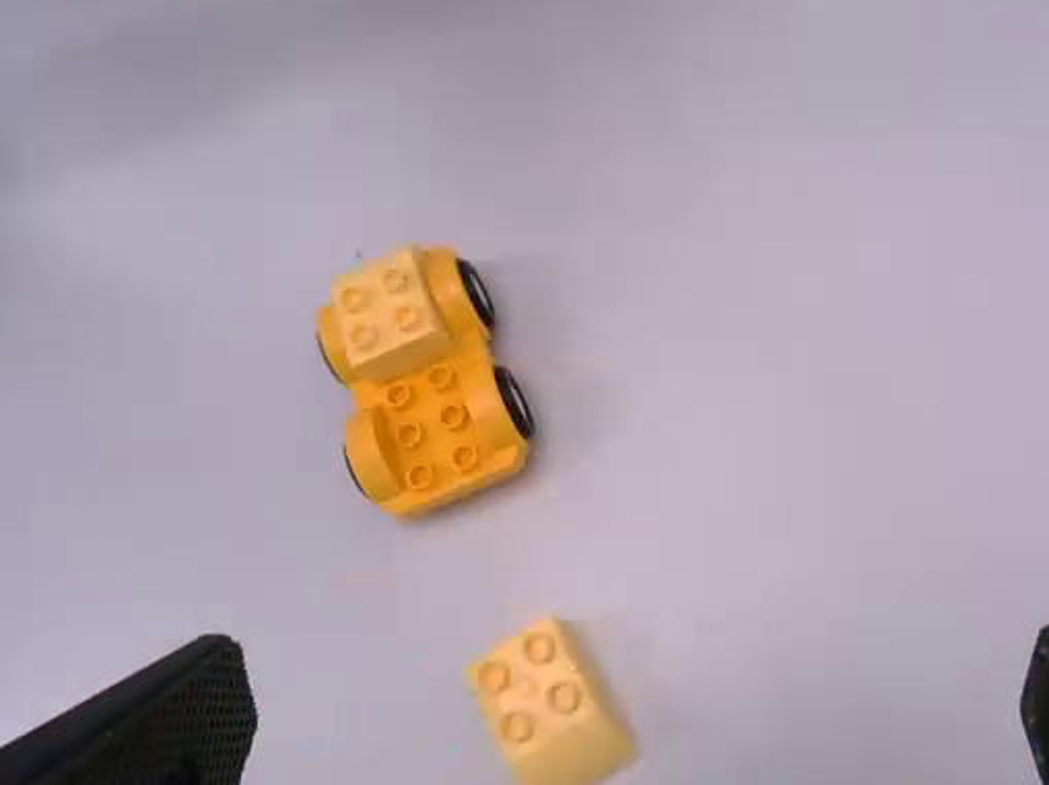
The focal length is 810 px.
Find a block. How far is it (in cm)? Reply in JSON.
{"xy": [559, 732], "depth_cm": 23.1}
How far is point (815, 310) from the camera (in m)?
0.291
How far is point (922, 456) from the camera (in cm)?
26.5
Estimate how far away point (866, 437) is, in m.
0.270
